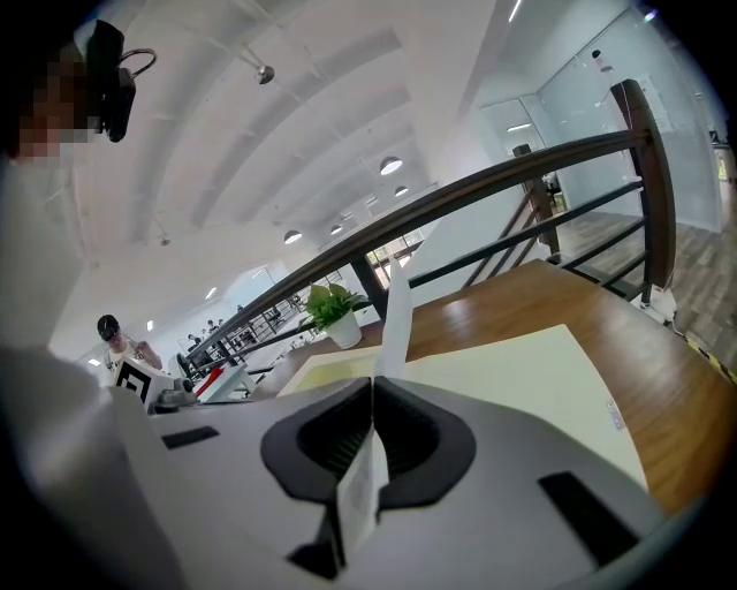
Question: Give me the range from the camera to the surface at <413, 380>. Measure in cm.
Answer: It's roughly 27.1 centimetres from the lens.

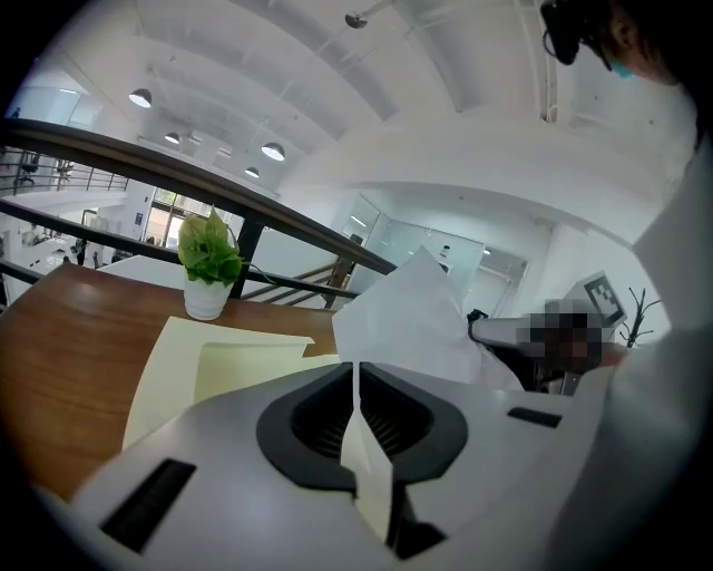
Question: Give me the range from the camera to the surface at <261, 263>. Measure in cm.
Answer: It's roughly 182.6 centimetres from the lens.

